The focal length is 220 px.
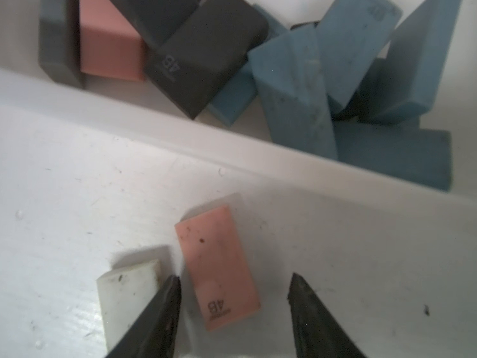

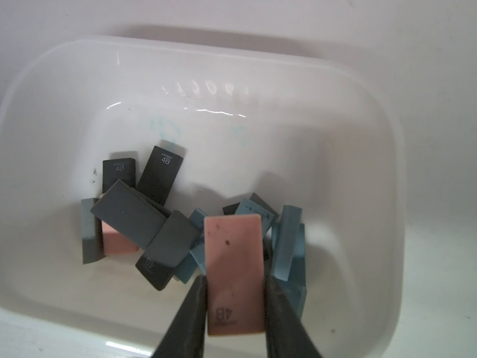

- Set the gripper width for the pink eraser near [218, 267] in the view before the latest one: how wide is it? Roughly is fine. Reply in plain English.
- Looks like 25 millimeters.
